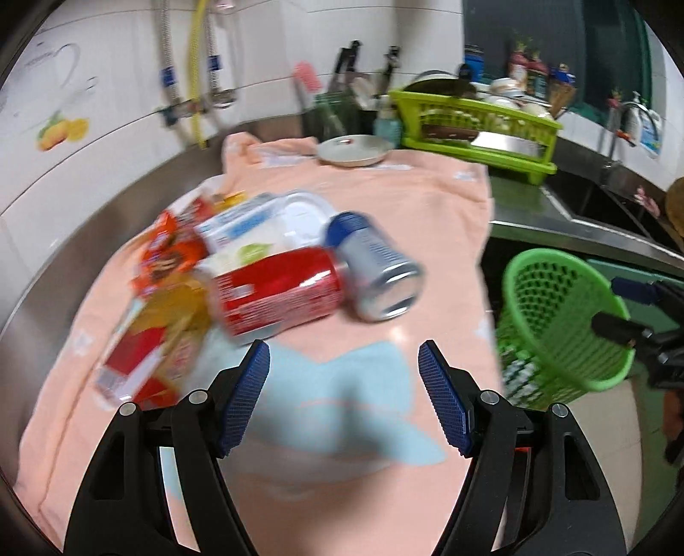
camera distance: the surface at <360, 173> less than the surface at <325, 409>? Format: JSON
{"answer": false}
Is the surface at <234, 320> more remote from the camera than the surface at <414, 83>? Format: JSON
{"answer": false}
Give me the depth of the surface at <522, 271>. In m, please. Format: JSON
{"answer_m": 0.369}
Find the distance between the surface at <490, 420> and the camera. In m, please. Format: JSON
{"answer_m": 0.062}
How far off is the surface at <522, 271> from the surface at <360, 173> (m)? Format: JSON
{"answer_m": 0.360}
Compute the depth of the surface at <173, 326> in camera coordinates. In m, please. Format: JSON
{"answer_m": 0.182}
